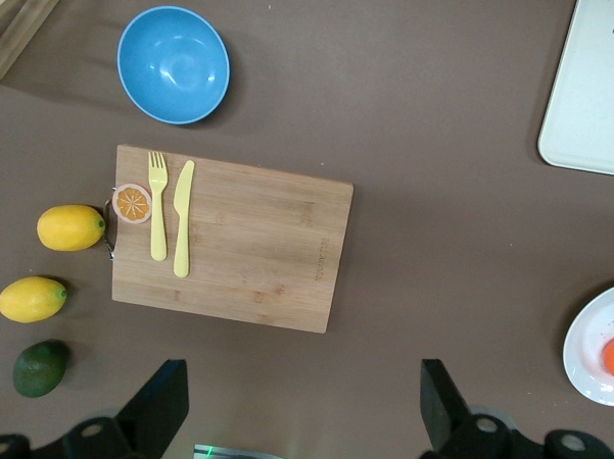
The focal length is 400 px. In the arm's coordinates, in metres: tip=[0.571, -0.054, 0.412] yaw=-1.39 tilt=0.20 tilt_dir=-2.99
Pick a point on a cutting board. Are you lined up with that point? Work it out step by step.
Cutting board: at (267, 228)
Where the gripper would land: (324, 179)
Gap right in the picture ≈ -0.083 m
Gap up in the picture ≈ -0.070 m
Picture right, in the arm's axes = (cos(yaw), sin(yaw)) = (cos(-1.39), sin(-1.39)) = (0.180, -0.984)
Picture up, in the arm's axes = (-sin(yaw), cos(yaw)) = (0.984, 0.180)
Move = gap right × picture right + gap up × picture up = -0.083 × (0.180, -0.984) + (-0.070) × (0.984, 0.180) = (-0.084, 0.069) m
Target = tip + move = (0.571, -0.054) + (-0.084, 0.069) = (0.487, 0.015) m
Length of the move = √((-0.084)² + 0.069²) = 0.109 m
Lined up (within 0.02 m)? 0.109 ≥ 0.02, so no
